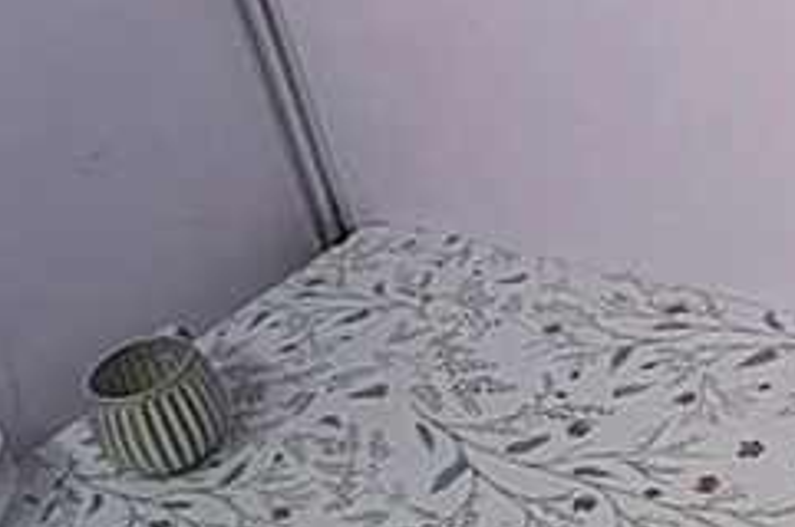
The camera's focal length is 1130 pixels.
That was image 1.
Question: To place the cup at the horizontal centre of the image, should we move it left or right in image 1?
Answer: right

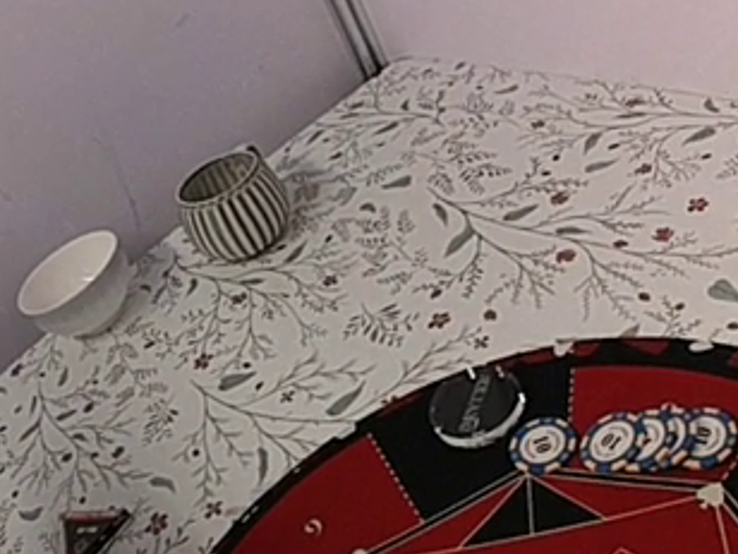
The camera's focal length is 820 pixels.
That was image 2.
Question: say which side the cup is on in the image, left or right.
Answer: left

